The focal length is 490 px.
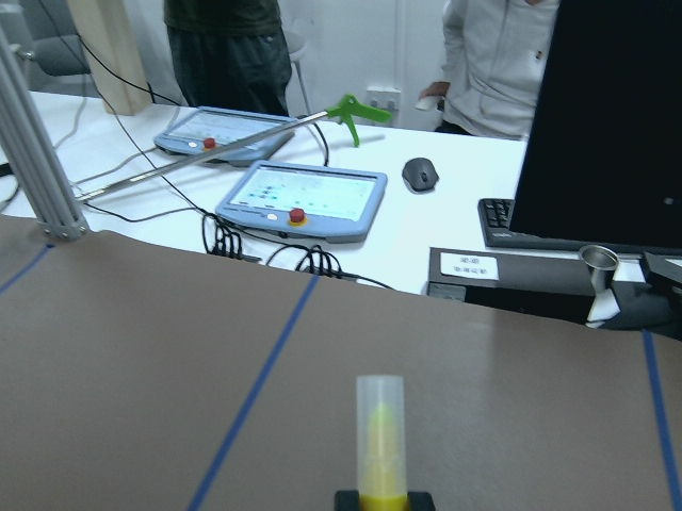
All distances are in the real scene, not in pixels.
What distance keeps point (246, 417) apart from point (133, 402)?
0.409 ft

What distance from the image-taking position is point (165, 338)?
59.3 centimetres

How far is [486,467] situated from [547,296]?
1.082ft

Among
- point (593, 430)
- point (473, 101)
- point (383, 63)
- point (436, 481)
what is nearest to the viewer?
point (436, 481)

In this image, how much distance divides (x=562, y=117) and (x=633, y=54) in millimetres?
90

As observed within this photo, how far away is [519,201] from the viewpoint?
0.659 metres

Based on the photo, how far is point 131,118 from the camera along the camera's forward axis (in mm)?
1356

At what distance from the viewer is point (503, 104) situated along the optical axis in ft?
4.794

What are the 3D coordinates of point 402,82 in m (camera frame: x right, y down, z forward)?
(0.306, -0.847, 2.421)

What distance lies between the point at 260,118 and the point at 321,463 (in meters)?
0.980

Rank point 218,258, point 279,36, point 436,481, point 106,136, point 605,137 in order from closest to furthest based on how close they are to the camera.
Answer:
point 436,481
point 605,137
point 218,258
point 106,136
point 279,36

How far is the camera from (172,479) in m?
0.455

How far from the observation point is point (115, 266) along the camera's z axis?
0.701 meters

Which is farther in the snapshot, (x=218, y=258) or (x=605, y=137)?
(x=218, y=258)

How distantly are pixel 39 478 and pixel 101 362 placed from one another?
5.41 inches

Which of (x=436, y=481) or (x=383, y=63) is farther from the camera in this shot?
(x=383, y=63)

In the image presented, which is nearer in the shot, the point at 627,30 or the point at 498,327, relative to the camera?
the point at 627,30

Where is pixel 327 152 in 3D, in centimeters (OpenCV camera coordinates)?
(-2.9, -24.1, 116.1)

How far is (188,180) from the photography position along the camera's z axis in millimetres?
1091

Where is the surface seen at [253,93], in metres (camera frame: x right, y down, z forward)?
(-0.296, -0.551, 1.679)

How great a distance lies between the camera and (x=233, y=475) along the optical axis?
0.457m

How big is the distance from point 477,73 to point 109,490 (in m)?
1.414

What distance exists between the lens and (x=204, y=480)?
0.453 m
